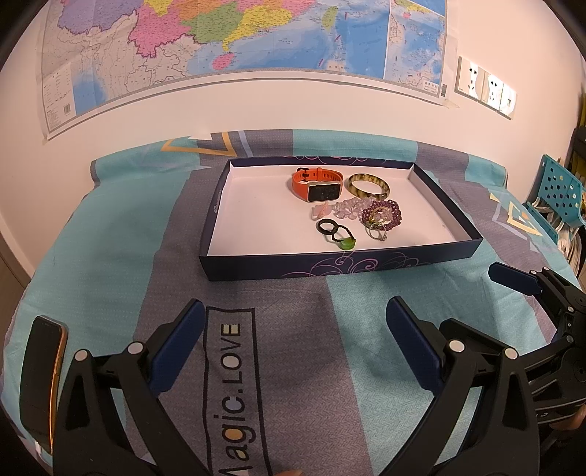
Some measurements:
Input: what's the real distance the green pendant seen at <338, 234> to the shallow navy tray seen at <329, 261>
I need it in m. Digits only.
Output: 0.060
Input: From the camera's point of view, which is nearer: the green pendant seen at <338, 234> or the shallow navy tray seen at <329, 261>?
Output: shallow navy tray
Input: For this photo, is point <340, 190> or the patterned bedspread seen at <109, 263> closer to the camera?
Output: patterned bedspread seen at <109, 263>
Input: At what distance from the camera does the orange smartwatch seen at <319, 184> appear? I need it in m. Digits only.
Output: 0.258
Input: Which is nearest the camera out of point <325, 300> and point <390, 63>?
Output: point <325, 300>
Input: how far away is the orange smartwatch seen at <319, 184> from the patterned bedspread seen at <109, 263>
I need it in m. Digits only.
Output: 0.262
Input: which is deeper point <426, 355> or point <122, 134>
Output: point <122, 134>
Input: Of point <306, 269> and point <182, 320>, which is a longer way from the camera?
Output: point <306, 269>
